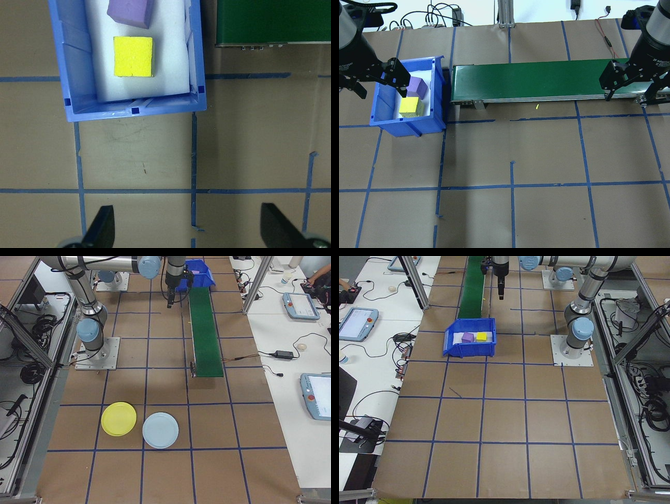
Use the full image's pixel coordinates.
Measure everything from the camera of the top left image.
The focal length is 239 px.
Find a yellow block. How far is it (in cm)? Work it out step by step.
Position in the image: (133, 57)
Opposite edges: (133, 36), (133, 76)
Size in pixels = 76 - 36 = 40 px
Actual size ≈ 6.2 cm
Depth = focal length × actual size / size in pixels = 239 × 6.2 / 40 = 37.0 cm
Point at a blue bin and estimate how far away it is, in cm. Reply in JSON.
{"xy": [77, 78], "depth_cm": 38.2}
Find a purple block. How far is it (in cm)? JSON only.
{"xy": [129, 11], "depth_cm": 39.1}
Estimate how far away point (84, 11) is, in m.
0.42
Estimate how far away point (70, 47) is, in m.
0.37
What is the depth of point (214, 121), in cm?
49.5
